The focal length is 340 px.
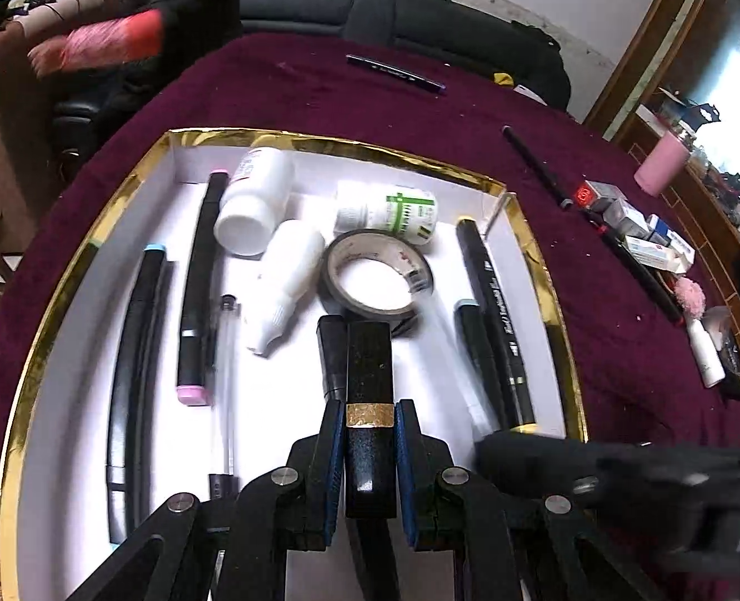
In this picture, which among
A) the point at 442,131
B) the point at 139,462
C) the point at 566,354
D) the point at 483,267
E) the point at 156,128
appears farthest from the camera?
the point at 442,131

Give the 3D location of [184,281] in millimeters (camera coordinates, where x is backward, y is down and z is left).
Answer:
(-153, -11, 93)

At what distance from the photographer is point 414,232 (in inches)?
7.29

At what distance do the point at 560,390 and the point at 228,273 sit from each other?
0.171 meters

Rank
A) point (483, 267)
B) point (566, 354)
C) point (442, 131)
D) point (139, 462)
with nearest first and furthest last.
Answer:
point (139, 462) < point (566, 354) < point (483, 267) < point (442, 131)

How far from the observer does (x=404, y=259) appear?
0.180m

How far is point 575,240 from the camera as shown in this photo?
0.895 ft

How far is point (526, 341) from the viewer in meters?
0.163

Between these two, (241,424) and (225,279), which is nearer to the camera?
(241,424)

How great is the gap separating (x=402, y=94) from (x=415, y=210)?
0.266 metres

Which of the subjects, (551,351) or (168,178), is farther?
(168,178)

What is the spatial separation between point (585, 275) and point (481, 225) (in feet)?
0.378

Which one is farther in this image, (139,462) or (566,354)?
(566,354)

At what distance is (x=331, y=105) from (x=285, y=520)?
339mm

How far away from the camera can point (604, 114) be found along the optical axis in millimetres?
1195

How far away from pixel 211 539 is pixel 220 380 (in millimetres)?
80

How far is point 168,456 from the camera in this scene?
10.8cm

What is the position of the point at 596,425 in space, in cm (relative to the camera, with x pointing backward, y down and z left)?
(-16.9, 7.6, -14.4)

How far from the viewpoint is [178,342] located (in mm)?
126

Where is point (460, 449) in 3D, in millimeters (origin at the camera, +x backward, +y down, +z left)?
(-141, 67, -42)

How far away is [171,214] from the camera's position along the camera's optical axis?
0.176 meters

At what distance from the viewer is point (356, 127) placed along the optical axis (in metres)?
0.280

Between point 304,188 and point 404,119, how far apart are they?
176 millimetres
